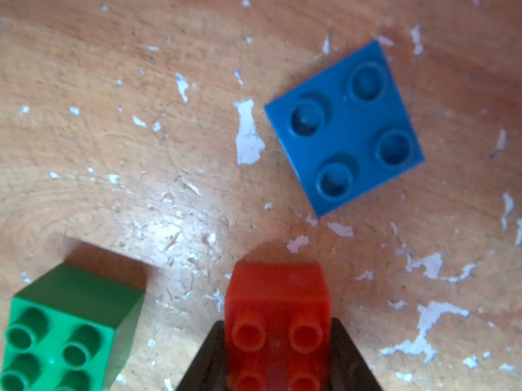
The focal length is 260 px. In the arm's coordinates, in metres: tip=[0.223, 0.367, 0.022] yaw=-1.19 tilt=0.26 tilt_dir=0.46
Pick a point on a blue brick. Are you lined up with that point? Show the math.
Blue brick: at (344, 130)
Where the gripper would land: (279, 334)
Gap right in the picture ≈ 0.016 m
Gap up in the picture ≈ 0.068 m
Picture right, in the arm's axes = (cos(yaw), sin(yaw)) = (cos(-1.19), sin(-1.19)) = (0.372, -0.928)
Picture up, in the arm's axes = (-sin(yaw), cos(yaw)) = (0.928, 0.372)
Move = gap right × picture right + gap up × picture up = 0.016 × (0.372, -0.928) + 0.068 × (0.928, 0.372) = (0.069, 0.010) m
New position = tip + move = (0.223, 0.367) + (0.069, 0.010) = (0.292, 0.377) m
Distance to move = √(0.069² + 0.010²) = 0.070 m
Lined up (within 0.02 m)? 0.070 ≥ 0.02, so no
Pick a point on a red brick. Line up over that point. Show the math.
Red brick: at (276, 300)
Where the gripper would land: (279, 334)
Gap right in the picture ≈ 0.000 m
Gap up in the picture ≈ 0.024 m
Picture right, in the arm's axes = (cos(yaw), sin(yaw)) = (cos(-1.19), sin(-1.19)) = (0.372, -0.928)
Picture up, in the arm's axes = (-sin(yaw), cos(yaw)) = (0.928, 0.372)
Move = gap right × picture right + gap up × picture up = 0.000 × (0.372, -0.928) + 0.024 × (0.928, 0.372) = (0.022, 0.009) m
New position = tip + move = (0.223, 0.367) + (0.022, 0.009) = (0.245, 0.376) m
Distance to move = √(0.022² + 0.009²) = 0.024 m
Already lined up (within 0.02 m)? 0.024 ≥ 0.02, so no
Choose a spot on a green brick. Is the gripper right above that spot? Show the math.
Green brick: at (72, 333)
Where the gripper would land: (279, 334)
Gap right in the picture ≈ -0.062 m
Gap up in the picture ≈ 0.011 m
Picture right, in the arm's axes = (cos(yaw), sin(yaw)) = (cos(-1.19), sin(-1.19)) = (0.372, -0.928)
Picture up, in the arm's axes = (-sin(yaw), cos(yaw)) = (0.928, 0.372)
Move = gap right × picture right + gap up × picture up = -0.062 × (0.372, -0.928) + 0.011 × (0.928, 0.372) = (-0.013, 0.062) m
New position = tip + move = (0.223, 0.367) + (-0.013, 0.062) = (0.210, 0.429) m
Distance to move = √((-0.013)² + 0.062²) = 0.063 m
Lined up (within 0.02 m)? 0.063 ≥ 0.02, so no
